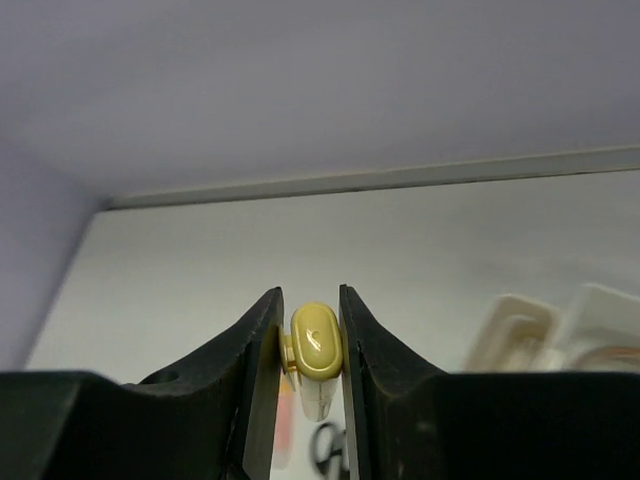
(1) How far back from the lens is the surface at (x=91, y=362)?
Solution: 0.669 m.
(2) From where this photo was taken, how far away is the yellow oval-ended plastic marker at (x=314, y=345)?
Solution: 0.109 m.
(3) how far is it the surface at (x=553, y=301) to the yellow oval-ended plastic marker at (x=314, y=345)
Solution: 0.374 m.
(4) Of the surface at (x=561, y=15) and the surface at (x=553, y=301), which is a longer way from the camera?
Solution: The surface at (x=553, y=301).
